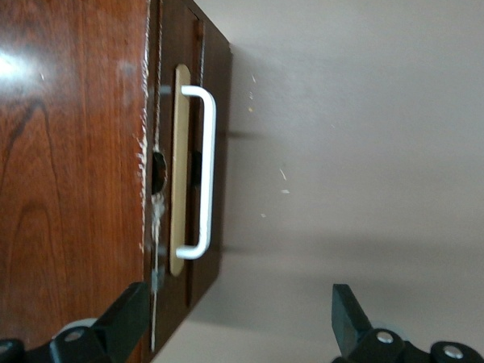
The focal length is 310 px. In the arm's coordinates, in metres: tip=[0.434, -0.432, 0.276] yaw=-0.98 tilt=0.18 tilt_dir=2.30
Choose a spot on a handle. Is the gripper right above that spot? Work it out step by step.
Handle: pixel (206, 170)
Where the gripper would land: (290, 193)
Offset right in the picture ≈ -0.063 m
Offset up in the picture ≈ 0.050 m
Picture right, in the arm's axes = (cos(yaw), sin(yaw)) = (cos(-0.98), sin(-0.98)) = (0.557, -0.830)
Picture up, in the arm's axes = (-sin(yaw), cos(yaw)) = (0.830, 0.557)
Move = offset right × picture right + offset up × picture up = -0.063 × (0.557, -0.830) + 0.050 × (0.830, 0.557) = (0.006, 0.080) m
New position = tip + move = (0.434, -0.432) + (0.006, 0.080) = (0.440, -0.352) m
Length of the move = √(0.006² + 0.080²) = 0.080 m
Lined up (within 0.02 m)? 0.080 ≥ 0.02, so no
